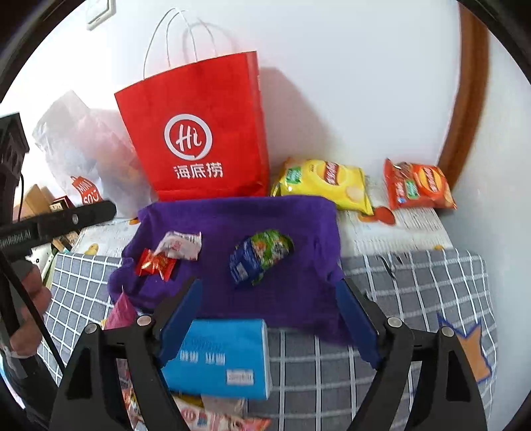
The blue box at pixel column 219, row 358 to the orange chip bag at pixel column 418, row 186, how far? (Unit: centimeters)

~46.7 centimeters

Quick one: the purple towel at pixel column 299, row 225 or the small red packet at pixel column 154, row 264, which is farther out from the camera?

The purple towel

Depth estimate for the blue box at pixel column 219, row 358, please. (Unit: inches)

~6.5 inches

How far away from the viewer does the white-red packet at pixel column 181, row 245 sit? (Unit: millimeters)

~301 millimeters

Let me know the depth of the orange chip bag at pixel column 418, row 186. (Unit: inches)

~13.8 inches

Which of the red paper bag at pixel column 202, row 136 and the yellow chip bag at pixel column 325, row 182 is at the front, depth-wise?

The red paper bag

